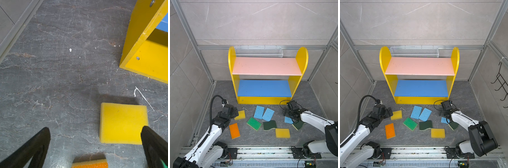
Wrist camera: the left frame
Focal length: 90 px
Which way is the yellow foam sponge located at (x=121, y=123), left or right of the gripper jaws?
right

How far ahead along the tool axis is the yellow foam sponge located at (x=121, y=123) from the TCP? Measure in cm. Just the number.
7.1

